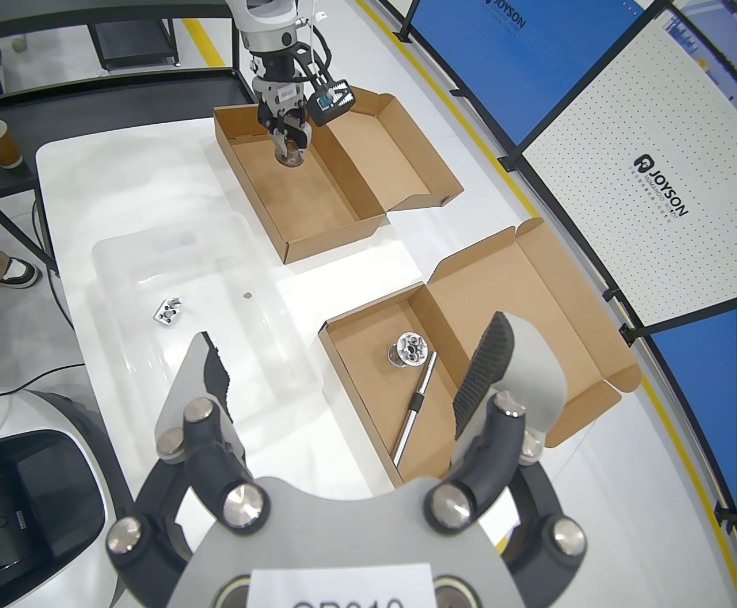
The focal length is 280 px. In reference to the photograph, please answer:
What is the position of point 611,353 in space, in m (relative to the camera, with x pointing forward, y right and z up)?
(0.462, 0.424, -0.080)

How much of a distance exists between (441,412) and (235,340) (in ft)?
1.197

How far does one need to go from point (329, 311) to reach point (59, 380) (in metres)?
0.979

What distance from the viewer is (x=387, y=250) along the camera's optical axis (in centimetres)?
58.2

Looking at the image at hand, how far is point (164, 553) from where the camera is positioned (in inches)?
2.38

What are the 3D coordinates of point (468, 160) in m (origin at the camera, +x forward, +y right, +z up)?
(1.488, 0.569, 0.796)

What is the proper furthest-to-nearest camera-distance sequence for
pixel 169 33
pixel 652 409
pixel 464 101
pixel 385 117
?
1. pixel 464 101
2. pixel 652 409
3. pixel 169 33
4. pixel 385 117

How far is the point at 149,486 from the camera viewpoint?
0.073 meters

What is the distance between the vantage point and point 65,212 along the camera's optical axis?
40.4 centimetres

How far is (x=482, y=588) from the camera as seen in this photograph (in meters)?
0.048

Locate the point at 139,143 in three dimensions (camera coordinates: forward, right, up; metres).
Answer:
(0.483, -0.418, 0.303)

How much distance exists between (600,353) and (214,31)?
2284 millimetres

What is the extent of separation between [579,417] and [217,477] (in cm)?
54.4

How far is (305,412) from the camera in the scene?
0.429 metres

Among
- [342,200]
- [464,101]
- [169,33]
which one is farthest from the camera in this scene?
[464,101]

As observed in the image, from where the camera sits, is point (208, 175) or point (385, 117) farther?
point (385, 117)

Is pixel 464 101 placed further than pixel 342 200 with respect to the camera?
Yes

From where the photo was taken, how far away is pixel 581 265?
5.067ft

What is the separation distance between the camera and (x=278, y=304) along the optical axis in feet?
1.547

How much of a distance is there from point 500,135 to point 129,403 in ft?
6.534

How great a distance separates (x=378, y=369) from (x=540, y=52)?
5.919 feet

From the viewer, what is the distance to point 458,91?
1.645 metres

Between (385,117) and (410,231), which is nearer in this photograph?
(385,117)
